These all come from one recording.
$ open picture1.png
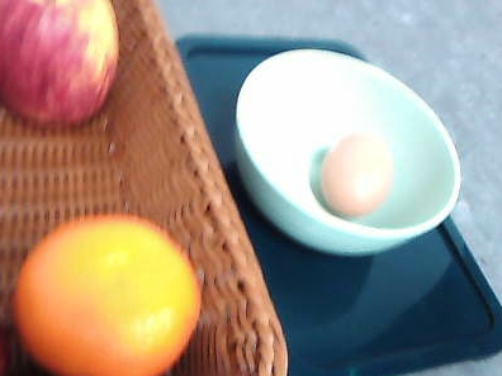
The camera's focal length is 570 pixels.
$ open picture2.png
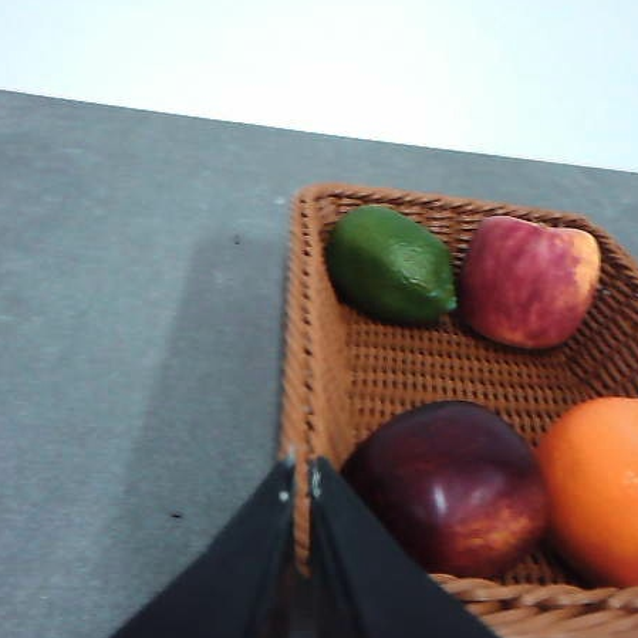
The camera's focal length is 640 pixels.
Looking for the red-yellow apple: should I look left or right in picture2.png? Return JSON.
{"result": "right"}
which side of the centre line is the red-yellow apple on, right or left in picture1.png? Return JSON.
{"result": "left"}
